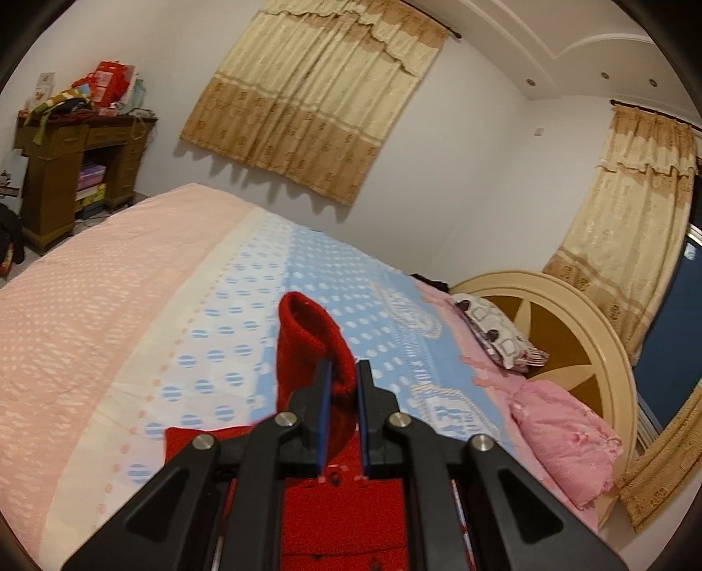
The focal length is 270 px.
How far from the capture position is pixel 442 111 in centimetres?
173.7

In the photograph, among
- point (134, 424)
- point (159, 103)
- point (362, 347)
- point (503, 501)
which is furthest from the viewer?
point (159, 103)

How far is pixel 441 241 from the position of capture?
2351 mm

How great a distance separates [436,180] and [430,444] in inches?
94.18

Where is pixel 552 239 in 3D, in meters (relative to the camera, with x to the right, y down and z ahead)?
(1.333, -0.384, 1.299)

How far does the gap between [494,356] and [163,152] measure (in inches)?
107.15

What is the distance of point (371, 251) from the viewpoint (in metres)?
2.358

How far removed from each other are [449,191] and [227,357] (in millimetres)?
2285

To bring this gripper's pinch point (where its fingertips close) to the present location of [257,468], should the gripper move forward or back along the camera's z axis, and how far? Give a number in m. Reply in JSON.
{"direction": "back", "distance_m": 0.077}

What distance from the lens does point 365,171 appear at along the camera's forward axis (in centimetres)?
194.5

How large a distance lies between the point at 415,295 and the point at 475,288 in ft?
2.692

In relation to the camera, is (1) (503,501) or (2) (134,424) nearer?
(1) (503,501)

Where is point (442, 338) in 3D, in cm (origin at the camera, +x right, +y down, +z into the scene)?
(39.7, 15.5, 102.0)

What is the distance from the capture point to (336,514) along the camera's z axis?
0.288 meters

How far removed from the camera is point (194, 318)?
18.63 inches

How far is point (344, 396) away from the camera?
0.341 feet

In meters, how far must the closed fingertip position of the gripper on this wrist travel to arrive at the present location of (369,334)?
0.646

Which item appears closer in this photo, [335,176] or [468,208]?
[335,176]

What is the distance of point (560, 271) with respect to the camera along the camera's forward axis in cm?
119.3

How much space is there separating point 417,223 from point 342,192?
0.720 meters

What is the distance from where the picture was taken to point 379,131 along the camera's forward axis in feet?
5.861

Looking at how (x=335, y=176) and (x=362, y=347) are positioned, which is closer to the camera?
(x=362, y=347)

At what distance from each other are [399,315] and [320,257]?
15.60 inches

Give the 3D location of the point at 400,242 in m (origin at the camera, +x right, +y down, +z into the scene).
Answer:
(0.512, -0.515, 2.333)

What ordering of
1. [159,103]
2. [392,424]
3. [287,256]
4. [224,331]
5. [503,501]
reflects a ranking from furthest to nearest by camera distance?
[159,103]
[287,256]
[224,331]
[392,424]
[503,501]

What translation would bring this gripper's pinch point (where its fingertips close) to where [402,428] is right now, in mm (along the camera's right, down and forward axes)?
(17, 2, -61)

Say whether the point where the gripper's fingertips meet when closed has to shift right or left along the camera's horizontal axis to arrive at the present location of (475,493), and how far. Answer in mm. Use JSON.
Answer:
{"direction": "right", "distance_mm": 33}
